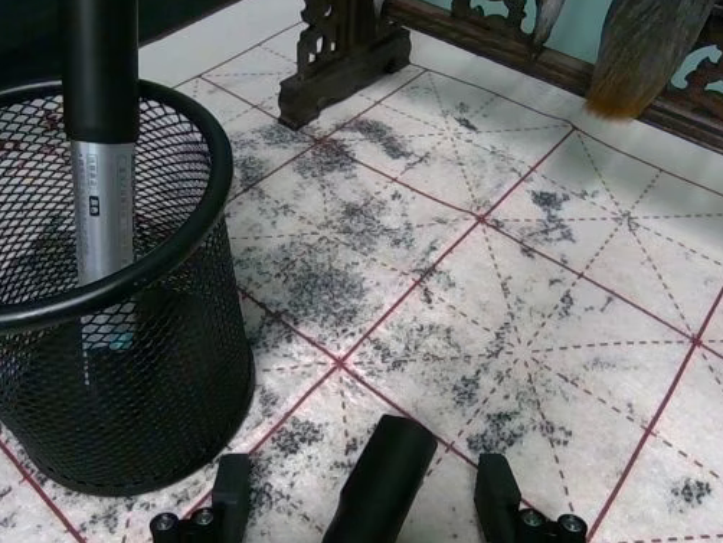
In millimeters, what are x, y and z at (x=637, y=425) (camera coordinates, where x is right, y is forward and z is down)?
(95, 197, 53)

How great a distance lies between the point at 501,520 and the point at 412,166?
0.186m

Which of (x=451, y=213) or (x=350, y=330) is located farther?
(x=451, y=213)

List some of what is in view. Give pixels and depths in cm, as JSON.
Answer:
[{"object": "marker", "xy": [379, 467], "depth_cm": 16.6}]

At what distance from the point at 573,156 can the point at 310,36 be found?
0.480ft

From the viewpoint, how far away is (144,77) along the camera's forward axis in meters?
0.333

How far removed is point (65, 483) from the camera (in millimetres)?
169

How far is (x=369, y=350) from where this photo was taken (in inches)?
8.35

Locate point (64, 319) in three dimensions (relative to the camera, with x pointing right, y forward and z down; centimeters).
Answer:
(-5.6, 10.4, 0.9)

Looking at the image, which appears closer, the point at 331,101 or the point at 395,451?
the point at 395,451

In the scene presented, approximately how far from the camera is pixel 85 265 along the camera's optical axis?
0.485 feet

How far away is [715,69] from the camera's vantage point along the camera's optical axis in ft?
0.699

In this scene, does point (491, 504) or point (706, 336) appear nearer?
point (491, 504)

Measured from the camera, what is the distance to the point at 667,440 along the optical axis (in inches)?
7.62

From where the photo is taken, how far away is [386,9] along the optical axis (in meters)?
0.278

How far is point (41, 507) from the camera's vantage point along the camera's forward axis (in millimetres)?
167

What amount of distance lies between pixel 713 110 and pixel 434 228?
11.4 cm

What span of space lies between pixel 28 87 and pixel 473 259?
17.3cm
